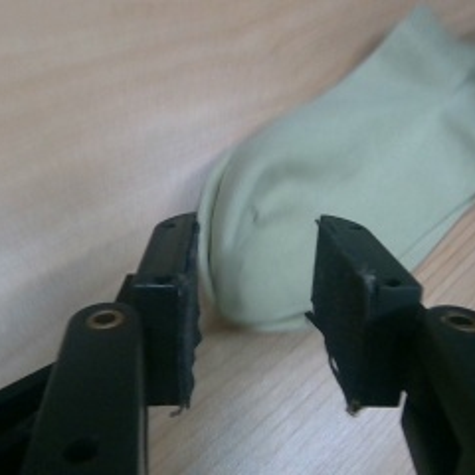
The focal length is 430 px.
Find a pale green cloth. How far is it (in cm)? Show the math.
Position in the image: (384, 155)
Edges: (303, 105), (419, 259)
Apparent size = √((419 − 303)² + (259 − 105)²) = 193 px
Actual size ≈ 8.0 cm
Depth = focal length × actual size / apparent size = 430 × 8.0 / 193 = 17.8 cm
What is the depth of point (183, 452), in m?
0.12
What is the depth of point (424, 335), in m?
0.07
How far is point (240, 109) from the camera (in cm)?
18.1
